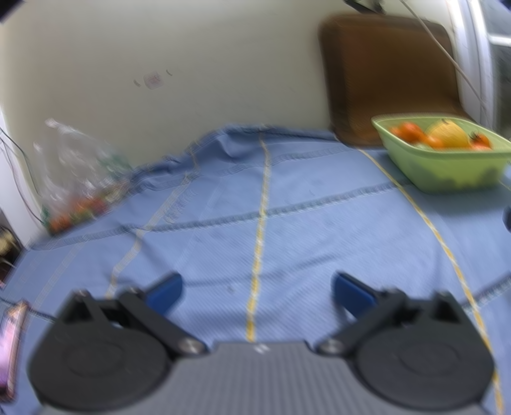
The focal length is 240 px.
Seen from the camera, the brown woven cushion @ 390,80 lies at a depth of 39.3 centimeters.
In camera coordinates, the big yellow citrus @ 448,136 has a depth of 20.7 centimeters.
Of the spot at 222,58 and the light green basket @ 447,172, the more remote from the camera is the spot at 222,58.
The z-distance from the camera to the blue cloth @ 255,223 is 24.6 centimeters.
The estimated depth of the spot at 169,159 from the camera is 50.5 centimeters.
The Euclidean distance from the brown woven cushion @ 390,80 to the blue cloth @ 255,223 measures 44.2 centimeters.
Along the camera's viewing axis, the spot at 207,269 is 20.4 centimeters out.
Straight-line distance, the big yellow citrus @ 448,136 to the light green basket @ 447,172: 6.7 centimeters.
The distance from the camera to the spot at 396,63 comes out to 36.9 centimeters.
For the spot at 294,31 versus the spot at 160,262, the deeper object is the spot at 294,31.
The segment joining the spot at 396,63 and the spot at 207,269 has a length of 53.5 centimeters.
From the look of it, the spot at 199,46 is 37.8 centimeters from the camera.
